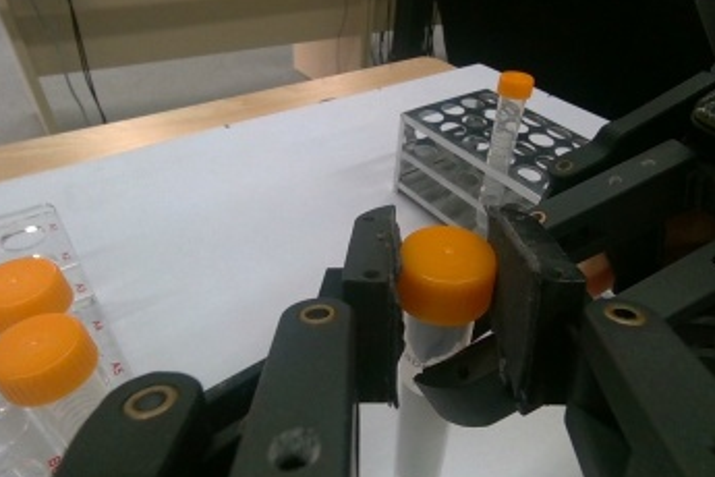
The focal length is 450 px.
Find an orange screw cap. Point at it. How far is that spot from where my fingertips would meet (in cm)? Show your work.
Where the fingertips would meet: pixel (435, 246), depth ≈ 11.2 cm
Orange screw cap: pixel (40, 359), depth ≈ 10.6 cm
Ahead = object depth - fingertip depth = 10.6 - 11.2 = -0.6 cm
Right of the fingertips ≈ -9.5 cm
Down from the fingertips ≈ 2.7 cm
Distance = √(ahead² + right² + down²) = √((-0.6)² + (-9.5)² + 2.7²) = 9.9 cm
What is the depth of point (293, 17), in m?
1.587
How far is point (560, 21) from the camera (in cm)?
116.0
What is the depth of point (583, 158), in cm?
13.8
